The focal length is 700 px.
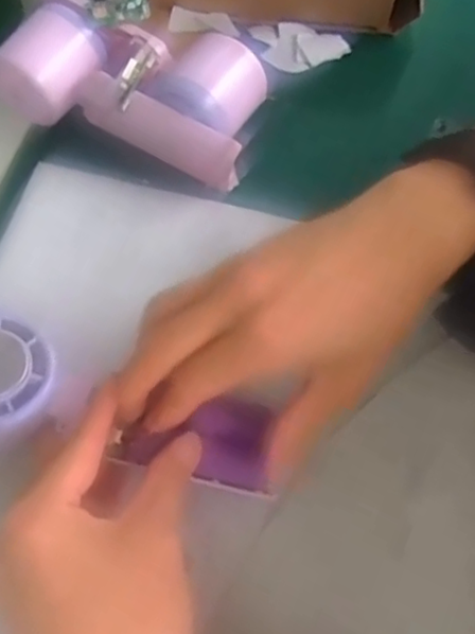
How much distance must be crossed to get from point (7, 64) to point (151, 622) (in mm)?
315

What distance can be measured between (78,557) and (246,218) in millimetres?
210

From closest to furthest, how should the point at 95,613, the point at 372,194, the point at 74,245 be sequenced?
the point at 95,613 < the point at 372,194 < the point at 74,245

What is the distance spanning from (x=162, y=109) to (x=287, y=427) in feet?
0.66

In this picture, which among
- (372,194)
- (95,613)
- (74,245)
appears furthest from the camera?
(74,245)

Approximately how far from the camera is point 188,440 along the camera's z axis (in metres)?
0.32

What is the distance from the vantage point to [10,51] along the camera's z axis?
0.40 metres

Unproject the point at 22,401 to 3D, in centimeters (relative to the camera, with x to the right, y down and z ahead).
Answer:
(-9.3, 3.6, 30.2)

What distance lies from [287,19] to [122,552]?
1.209 feet

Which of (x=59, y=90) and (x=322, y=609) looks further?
(x=59, y=90)

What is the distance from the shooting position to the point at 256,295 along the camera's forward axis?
0.934ft

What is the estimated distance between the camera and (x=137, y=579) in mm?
261

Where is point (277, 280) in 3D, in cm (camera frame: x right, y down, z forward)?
(1.5, -1.5, 28.4)

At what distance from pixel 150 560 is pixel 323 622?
0.09 meters

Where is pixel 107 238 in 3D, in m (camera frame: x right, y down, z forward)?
(-0.073, -0.045, 0.387)

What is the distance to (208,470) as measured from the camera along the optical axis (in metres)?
0.33

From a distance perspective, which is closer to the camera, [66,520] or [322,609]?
[66,520]

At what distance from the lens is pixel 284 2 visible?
0.46 metres

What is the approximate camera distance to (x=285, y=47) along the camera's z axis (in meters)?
0.46

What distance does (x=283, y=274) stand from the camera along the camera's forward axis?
0.932ft

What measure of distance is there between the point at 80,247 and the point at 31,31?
141 mm

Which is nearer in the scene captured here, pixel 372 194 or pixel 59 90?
pixel 372 194

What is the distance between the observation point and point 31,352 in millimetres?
309
